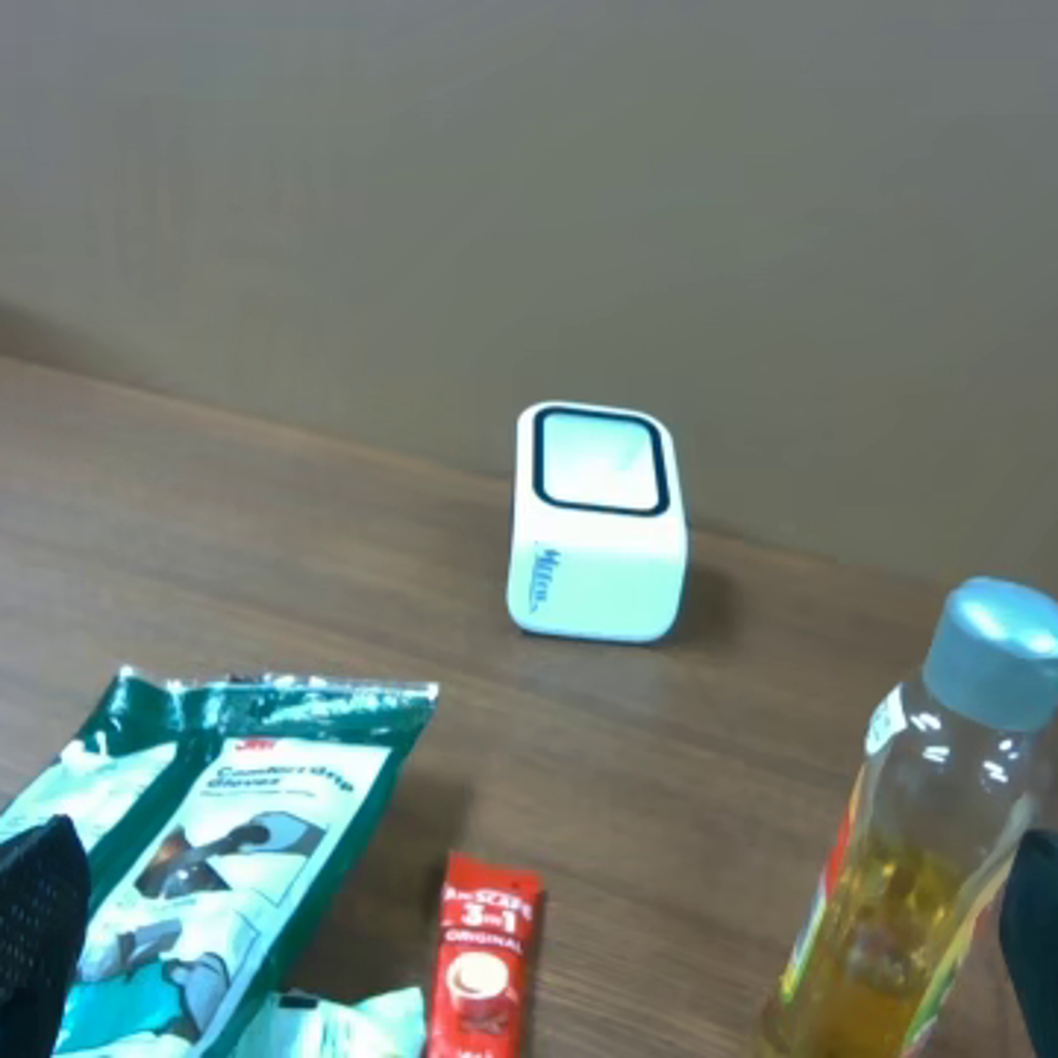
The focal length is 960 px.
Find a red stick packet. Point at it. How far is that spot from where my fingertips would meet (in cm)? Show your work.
Where the fingertips would meet: pixel (543, 876), depth ≈ 9.5 cm
Red stick packet: pixel (486, 912), depth ≈ 30.9 cm
Ahead = object depth - fingertip depth = 30.9 - 9.5 = 21.4 cm
Right of the fingertips ≈ -1.9 cm
Down from the fingertips ≈ 9.1 cm
Total distance = √(ahead² + right² + down²) = √(21.4² + (-1.9)² + 9.1²) = 23.3 cm
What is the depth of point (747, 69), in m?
0.533
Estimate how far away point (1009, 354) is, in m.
0.552
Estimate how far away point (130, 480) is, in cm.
58.6
